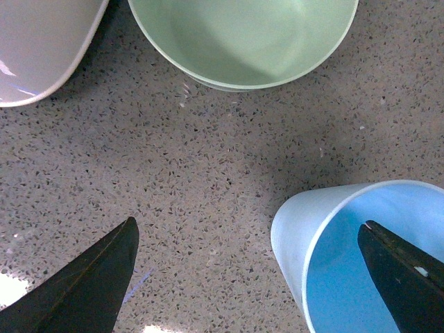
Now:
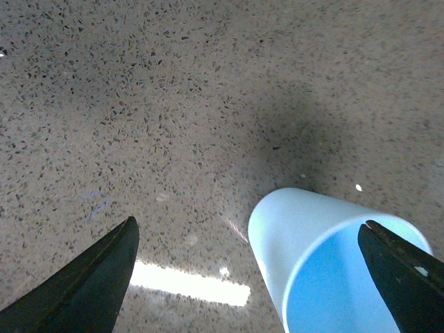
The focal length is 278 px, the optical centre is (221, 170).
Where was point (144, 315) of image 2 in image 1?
out of view
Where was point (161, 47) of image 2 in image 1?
[261, 265]
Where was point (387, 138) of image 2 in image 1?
out of view
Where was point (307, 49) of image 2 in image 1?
hidden
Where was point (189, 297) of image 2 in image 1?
out of view
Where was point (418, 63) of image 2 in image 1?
out of view
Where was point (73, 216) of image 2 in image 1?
out of view
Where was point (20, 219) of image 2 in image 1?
out of view
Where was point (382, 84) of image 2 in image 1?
out of view
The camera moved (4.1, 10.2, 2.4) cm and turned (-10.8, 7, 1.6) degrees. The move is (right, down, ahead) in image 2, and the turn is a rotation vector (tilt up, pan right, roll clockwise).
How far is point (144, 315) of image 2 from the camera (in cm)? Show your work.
Match in image 1: out of view, so can't triangulate
Depth by eye ≈ 19.2 cm
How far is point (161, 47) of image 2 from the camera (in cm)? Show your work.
Match in image 1: (261, 265)
Lens distortion: small
With the camera's turn undone = (261, 265) rotated by (10.8, -7, -1.6) degrees = (227, 208)
Shift in y = 208 − 47 = 161 px
Pixels from centre = 208 − 170 = 38 px
Depth = (focal length × move down − pixels from centre × move ahead) ÷ shift = (278 × 10.2 − 38 × 2.4) ÷ 161 = (2835.6 − 91.2) ÷ 161 = 2744.4 ÷ 161 = 17.0 cm
